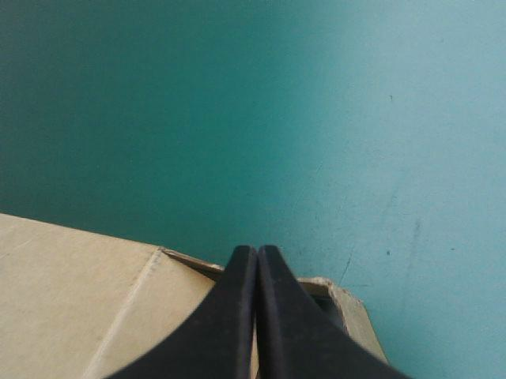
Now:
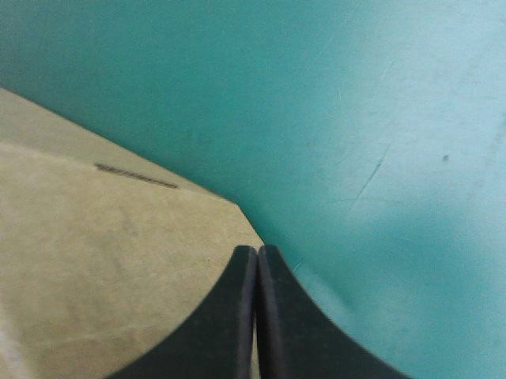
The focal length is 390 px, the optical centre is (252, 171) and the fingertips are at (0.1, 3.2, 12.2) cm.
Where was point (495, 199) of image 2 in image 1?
[421, 276]
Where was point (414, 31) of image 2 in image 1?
[355, 178]
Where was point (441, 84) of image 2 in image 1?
[377, 207]
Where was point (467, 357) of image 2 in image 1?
out of view
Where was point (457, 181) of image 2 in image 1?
[398, 267]
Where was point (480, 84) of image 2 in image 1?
[398, 207]
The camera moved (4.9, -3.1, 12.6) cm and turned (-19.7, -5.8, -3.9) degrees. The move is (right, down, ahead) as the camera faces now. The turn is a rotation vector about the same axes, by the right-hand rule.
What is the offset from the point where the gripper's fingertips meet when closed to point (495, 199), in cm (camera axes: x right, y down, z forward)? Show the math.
In image 1: (421, 276)
Lens distortion: small
Without the rotation = (421, 276) rotated by (19.7, 5.8, 3.9) degrees = (460, 154)
Disparity in y = 154 - 199 = -45 px
Pixels from centre = 154 - 171 = -17 px
Depth = (focal length * move down - pixels from centre * move ahead) / disparity = (390 * (-3.1) - (-17) * 12.6) / (-45) = (-1209 - (-214.2)) / (-45) = -994.8 / (-45) = 22.1 cm
Right of the camera ~ 13.6 cm
Down from the camera ~ 1.6 cm
From the fingertips = (right, down, depth) - fingertips = (13.6, 1.6, 22.1) - (0.1, 3.2, 12.2) = (13.5, -1.6, 9.9) cm
Between the fingers? no
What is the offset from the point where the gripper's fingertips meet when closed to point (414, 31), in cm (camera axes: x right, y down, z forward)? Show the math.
In image 1: (355, 178)
Lens distortion: small, but there's too little parallax to triangulate reliably
Depth by eye ~ 23.8 cm
Right of the camera ~ 9.8 cm
Down from the camera ~ -8.4 cm
From the fingertips = (right, down, depth) - fingertips = (9.8, -8.4, 23.8) - (0.1, 3.2, 12.2) = (9.7, -11.6, 11.6) cm
Between the fingers? no
